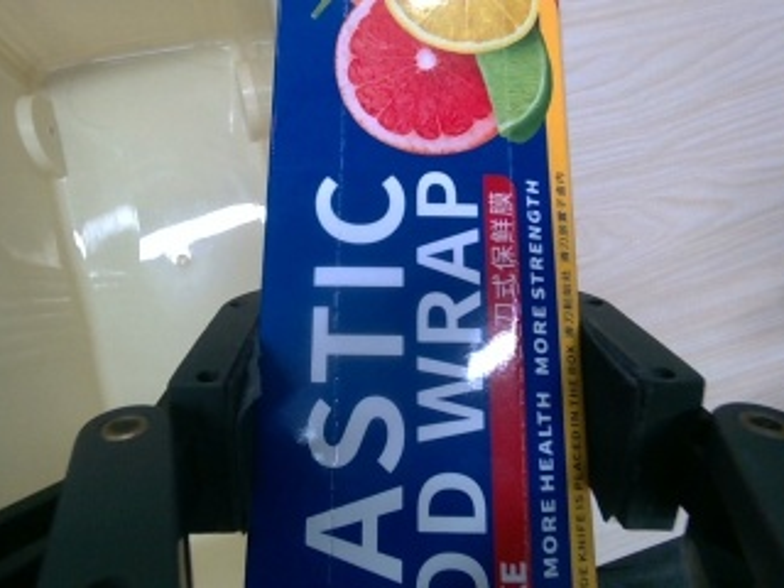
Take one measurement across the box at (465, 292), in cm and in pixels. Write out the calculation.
Actual span ≈ 5.1 cm
Opposite edges: (266, 294), (577, 291)
Apparent span = √((577 − 266)² + (294 − 291)²) = 311 px
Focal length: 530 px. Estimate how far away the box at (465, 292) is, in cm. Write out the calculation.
Distance from the camera = focal length × actual span / apparent span = 530 × 5.1 / 311 = 8.7 cm
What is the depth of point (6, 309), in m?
0.265
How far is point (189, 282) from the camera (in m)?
0.360
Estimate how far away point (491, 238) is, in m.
0.089
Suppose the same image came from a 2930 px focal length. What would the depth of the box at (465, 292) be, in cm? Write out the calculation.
Distance from the camera = focal length × actual span / apparent span = 2930 × 5.1 / 311 = 48.0 cm
